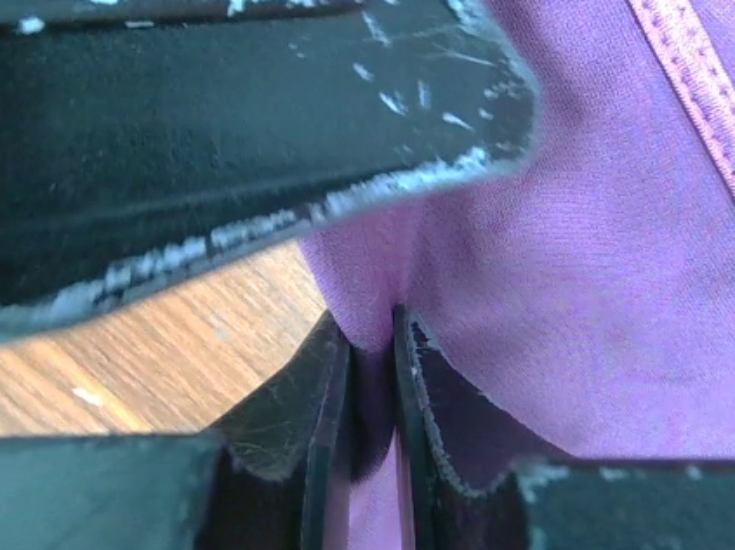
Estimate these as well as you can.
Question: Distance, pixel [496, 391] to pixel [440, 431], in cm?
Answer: 7.0cm.

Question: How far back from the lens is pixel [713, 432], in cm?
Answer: 14.1cm.

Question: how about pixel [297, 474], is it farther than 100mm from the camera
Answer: Nope.

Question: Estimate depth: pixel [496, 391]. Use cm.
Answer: 15.0cm.

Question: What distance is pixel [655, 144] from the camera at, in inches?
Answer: 4.7in.

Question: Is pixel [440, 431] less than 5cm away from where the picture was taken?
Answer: Nope.

